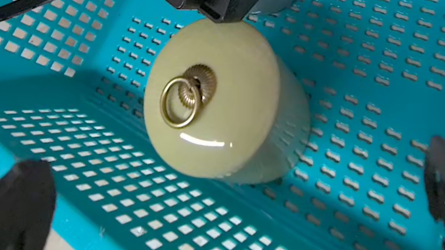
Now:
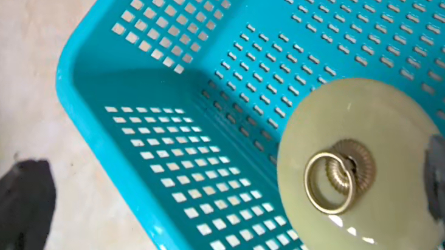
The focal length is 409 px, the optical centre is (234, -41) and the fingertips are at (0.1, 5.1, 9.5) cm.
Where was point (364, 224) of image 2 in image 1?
[212, 130]
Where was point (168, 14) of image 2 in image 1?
[48, 19]
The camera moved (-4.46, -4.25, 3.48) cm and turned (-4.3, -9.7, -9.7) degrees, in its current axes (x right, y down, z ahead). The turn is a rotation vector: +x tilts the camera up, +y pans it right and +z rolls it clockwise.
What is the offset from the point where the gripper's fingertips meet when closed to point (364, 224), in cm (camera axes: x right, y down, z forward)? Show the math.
Match in image 1: (212, 130)
Lens distortion: small
Without the rotation = (212, 130) rotated by (4.3, 9.7, 9.7) degrees = (256, 95)
Shift in y = 95 − 224 = -129 px
Pixels from centre = 95 − (-41) = 136 px
Depth = (focal length × move down − pixels from centre × move ahead) / shift = (409 × (-4.25) − 136 × 3.48) / (-129) = (-1738.25 − 473.28) / (-129) = -2211.53 / (-129) = 17.1 cm
Right of the camera ≈ 5.4 cm
Down from the camera ≈ 10.4 cm
From the fingertips = (right, down, depth) − fingertips = (5.4, 10.4, 17.1) − (0.1, 5.1, 9.5) = (5.3, 5.3, 7.6) cm
Between the fingers? no
